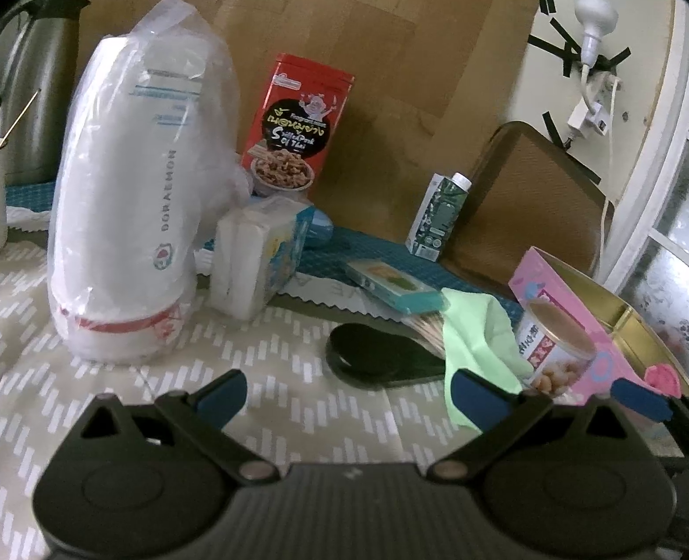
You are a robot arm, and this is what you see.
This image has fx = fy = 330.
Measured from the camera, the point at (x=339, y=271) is 311 millimeters away.
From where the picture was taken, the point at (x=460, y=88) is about 398 millimeters away.
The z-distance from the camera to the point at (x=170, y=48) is 91 millimeters.
